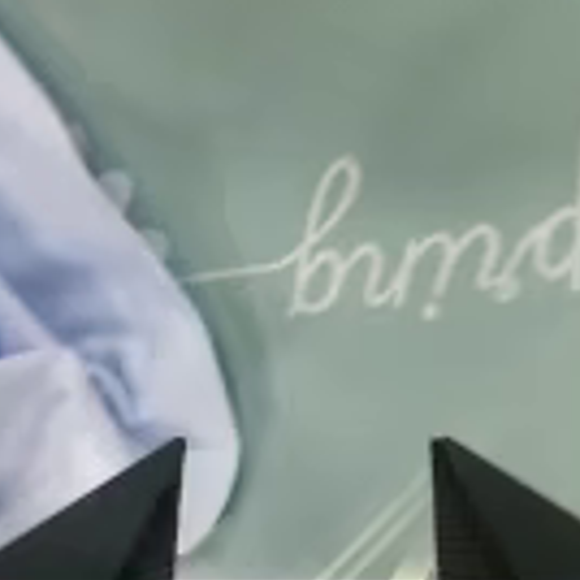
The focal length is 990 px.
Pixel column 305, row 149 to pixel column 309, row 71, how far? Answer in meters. Approx. 0.020 meters
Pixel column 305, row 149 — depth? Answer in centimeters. Approx. 25.2 centimeters
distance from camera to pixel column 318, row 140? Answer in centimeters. Approx. 25.0 centimeters
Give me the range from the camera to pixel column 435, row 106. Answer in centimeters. Approx. 23.2 centimeters
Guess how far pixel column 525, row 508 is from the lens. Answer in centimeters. Approx. 15.9 centimeters
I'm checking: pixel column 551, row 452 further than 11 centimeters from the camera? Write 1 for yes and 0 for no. 1
